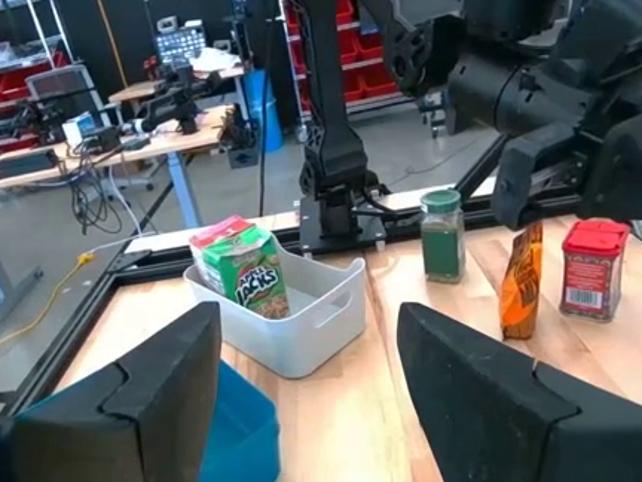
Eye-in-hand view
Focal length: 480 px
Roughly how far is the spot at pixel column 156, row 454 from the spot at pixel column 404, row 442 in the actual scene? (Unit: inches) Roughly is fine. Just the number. 15
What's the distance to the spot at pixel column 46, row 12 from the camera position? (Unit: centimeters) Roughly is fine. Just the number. 388
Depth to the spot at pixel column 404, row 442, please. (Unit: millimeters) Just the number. 410
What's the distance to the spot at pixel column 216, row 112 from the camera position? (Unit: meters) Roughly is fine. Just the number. 2.30
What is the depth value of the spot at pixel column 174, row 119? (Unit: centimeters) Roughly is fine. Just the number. 212
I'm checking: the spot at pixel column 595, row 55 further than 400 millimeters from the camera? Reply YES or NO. NO
